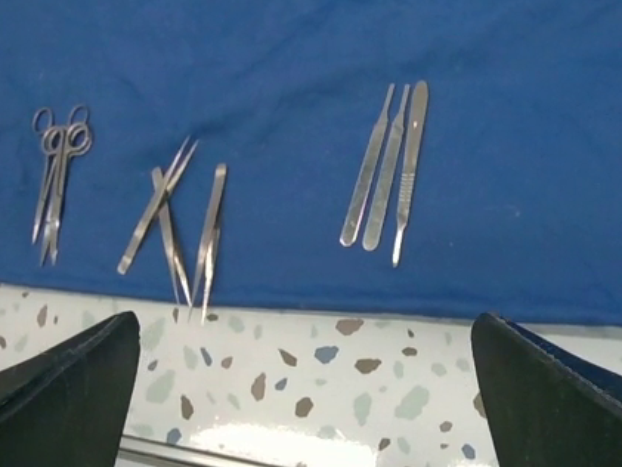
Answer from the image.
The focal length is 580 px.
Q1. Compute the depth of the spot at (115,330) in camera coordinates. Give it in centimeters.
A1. 13.2 cm

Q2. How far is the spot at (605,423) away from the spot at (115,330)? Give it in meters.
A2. 0.100 m

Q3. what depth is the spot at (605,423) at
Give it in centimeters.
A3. 8.2 cm

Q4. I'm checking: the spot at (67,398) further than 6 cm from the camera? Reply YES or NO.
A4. YES

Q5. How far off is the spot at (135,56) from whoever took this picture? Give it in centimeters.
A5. 54.5 cm

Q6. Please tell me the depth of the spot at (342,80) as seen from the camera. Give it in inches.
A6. 17.6 in

